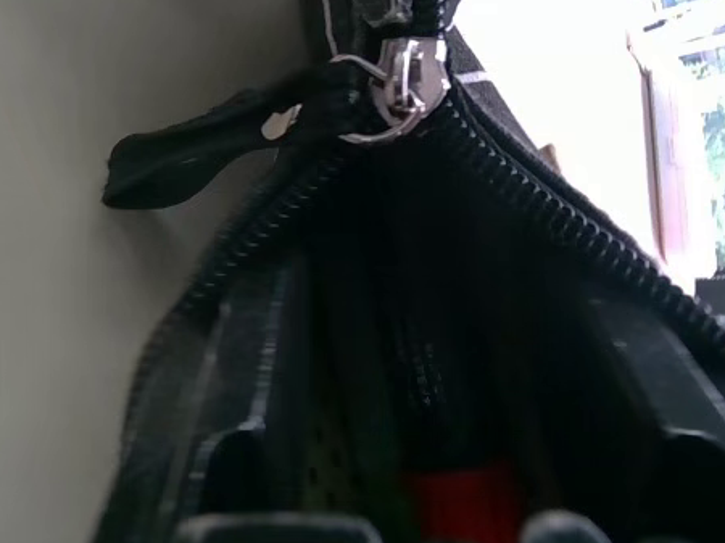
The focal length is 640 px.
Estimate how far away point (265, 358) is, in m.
0.06
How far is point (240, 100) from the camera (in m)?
0.10
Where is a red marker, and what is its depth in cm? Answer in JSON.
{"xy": [466, 506], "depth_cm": 7.7}
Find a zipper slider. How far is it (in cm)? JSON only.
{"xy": [401, 95], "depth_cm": 7.2}
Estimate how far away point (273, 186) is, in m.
0.08
